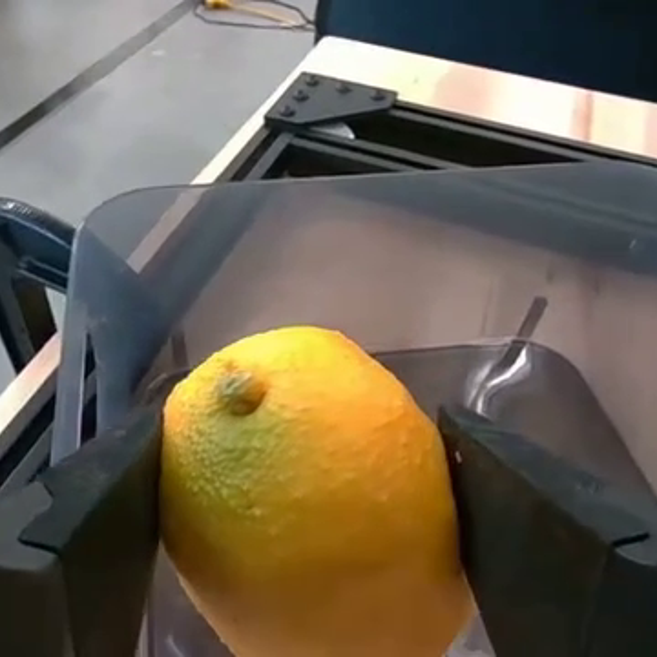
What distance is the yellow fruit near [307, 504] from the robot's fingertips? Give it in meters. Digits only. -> 0.028
